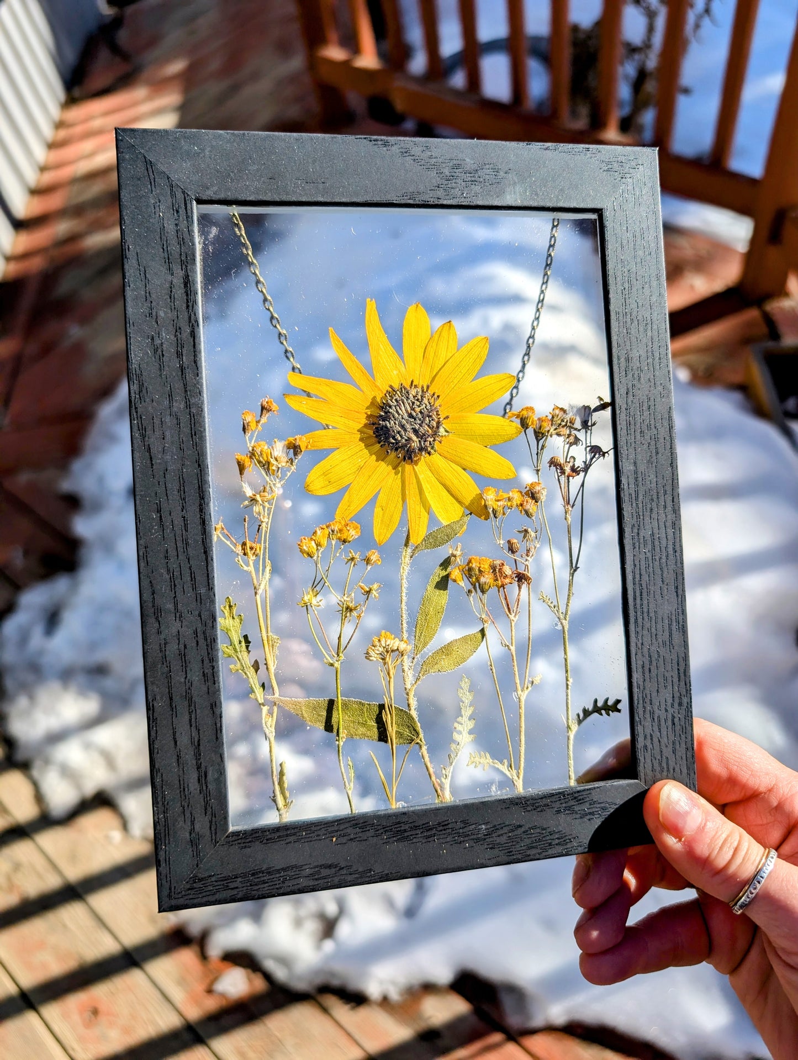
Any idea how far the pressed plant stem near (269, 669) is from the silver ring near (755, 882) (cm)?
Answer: About 15.8cm.
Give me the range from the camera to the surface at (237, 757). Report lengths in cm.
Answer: Estimated at 32.5cm.
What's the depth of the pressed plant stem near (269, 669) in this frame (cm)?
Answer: 32.9cm from the camera.
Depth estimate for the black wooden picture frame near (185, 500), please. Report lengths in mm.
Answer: It's 318mm away.
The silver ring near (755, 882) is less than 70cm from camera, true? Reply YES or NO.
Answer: YES
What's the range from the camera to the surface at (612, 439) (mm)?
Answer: That's 342mm.
